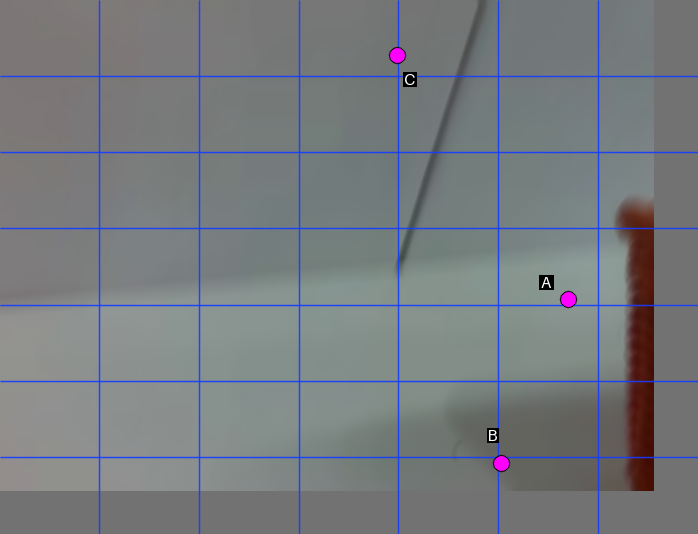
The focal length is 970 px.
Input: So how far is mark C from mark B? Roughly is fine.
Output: 16cm
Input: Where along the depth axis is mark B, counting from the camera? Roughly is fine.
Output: 32cm
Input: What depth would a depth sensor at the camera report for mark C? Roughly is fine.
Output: 38cm
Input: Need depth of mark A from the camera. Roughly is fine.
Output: 48cm
